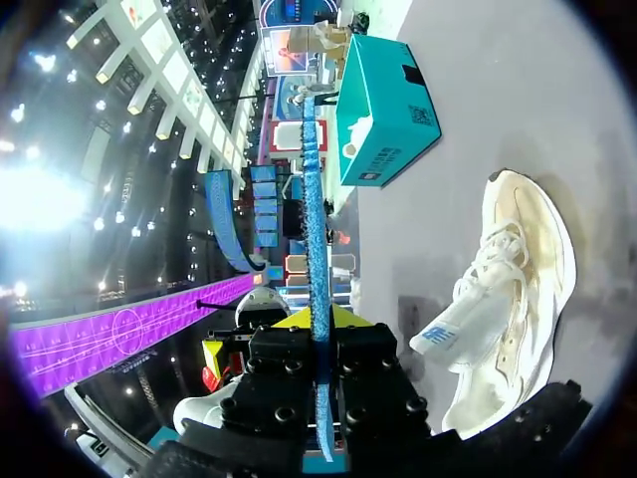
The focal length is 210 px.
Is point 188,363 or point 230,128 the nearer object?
point 188,363

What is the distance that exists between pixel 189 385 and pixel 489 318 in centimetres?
876.6

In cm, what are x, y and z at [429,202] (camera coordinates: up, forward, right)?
(5.3, 38.9, 21.7)

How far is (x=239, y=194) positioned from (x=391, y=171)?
8.133 meters

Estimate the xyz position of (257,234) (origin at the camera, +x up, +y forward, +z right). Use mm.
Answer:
(-217, 7793, -2497)

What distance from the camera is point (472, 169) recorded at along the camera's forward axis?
253 mm

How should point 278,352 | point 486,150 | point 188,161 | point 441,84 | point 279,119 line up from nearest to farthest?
1. point 278,352
2. point 486,150
3. point 441,84
4. point 188,161
5. point 279,119

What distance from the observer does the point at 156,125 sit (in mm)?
4119

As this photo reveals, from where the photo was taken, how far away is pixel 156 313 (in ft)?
14.220

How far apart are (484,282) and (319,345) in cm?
14.8

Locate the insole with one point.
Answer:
[317, 240]

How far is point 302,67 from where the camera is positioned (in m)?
5.578

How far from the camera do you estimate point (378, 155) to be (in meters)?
0.433

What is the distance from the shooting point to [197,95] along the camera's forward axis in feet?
17.199

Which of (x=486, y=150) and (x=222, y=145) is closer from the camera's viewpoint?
(x=486, y=150)

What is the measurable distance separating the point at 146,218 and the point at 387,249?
6257 millimetres

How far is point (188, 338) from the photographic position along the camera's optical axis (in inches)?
218.21

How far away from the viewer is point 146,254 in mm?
4319
